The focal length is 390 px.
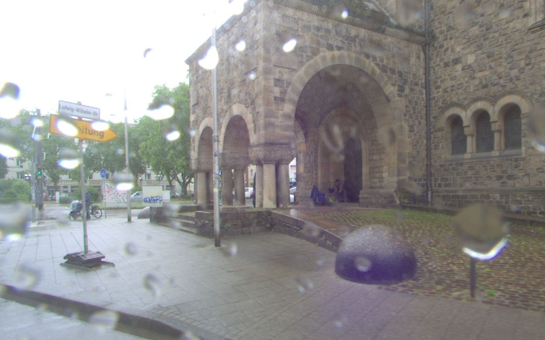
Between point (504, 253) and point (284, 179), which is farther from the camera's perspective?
point (284, 179)

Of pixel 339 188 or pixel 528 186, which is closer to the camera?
pixel 528 186

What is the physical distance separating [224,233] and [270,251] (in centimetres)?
261

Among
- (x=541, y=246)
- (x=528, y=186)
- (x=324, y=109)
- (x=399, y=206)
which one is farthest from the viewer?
(x=324, y=109)

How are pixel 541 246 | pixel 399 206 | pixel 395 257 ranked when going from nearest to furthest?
pixel 395 257
pixel 541 246
pixel 399 206

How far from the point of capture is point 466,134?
44.1ft

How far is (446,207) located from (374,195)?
2674 mm

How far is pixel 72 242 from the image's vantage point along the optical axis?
36.4 feet

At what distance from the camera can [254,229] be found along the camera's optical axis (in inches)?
434

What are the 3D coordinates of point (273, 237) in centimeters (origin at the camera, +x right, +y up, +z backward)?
(3, -167, -1001)

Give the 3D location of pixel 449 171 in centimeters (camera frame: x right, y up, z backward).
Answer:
(651, -4, -1388)

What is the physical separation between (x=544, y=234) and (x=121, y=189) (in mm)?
31183

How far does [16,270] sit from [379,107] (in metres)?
11.8

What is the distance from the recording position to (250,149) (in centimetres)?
1211

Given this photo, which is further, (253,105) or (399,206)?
(399,206)

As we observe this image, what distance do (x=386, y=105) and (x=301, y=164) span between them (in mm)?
6479

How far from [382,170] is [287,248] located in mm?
7345

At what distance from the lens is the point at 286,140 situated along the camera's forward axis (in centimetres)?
1178

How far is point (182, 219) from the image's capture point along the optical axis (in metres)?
14.4

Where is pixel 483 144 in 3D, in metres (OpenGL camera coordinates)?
(7.40, 0.87, -13.18)

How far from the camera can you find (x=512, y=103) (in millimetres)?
11935

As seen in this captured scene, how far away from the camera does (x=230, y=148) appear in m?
14.4

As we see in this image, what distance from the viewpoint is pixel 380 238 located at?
5.65 meters
